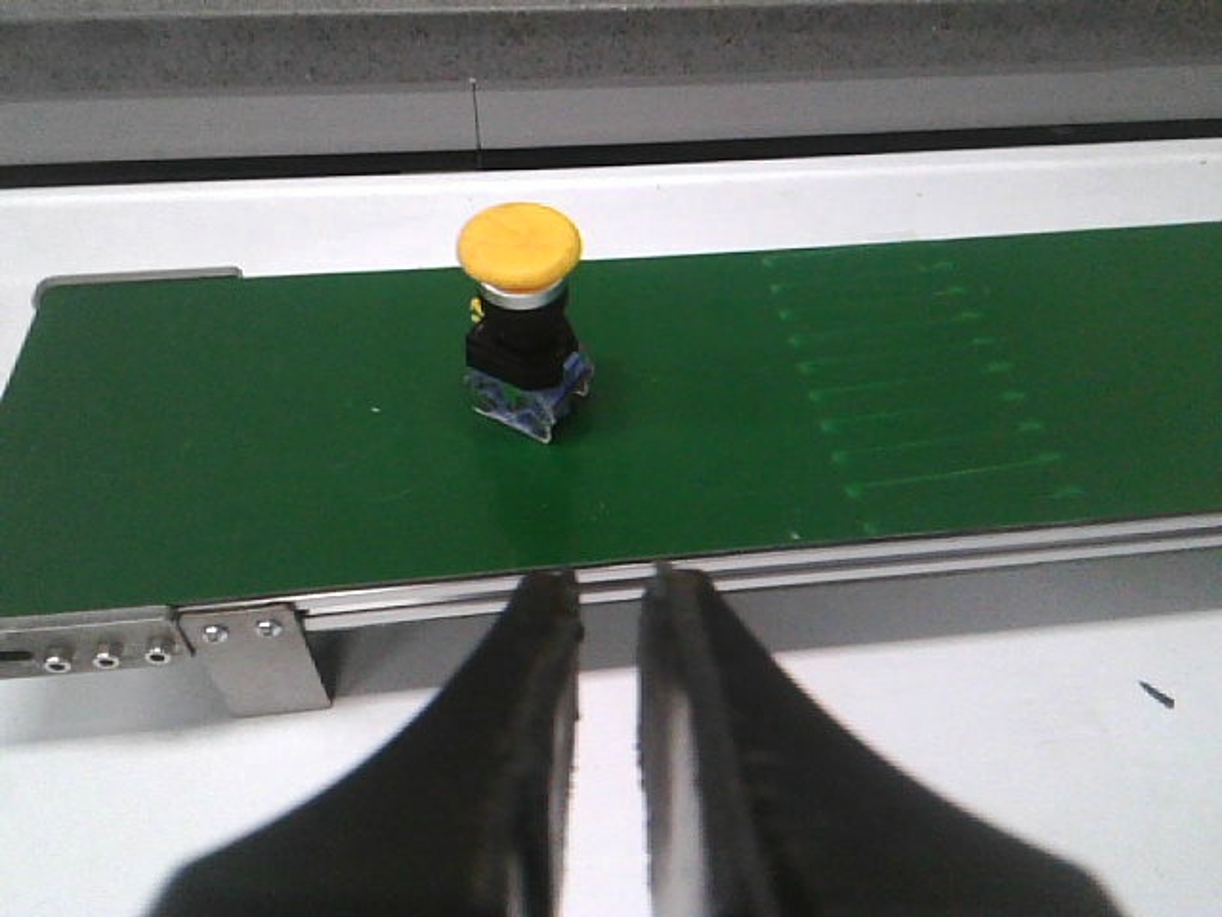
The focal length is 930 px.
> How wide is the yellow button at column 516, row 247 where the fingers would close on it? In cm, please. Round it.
4 cm
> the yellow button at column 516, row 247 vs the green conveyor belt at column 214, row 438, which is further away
the green conveyor belt
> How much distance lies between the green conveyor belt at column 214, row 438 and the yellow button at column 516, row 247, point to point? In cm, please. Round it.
13 cm
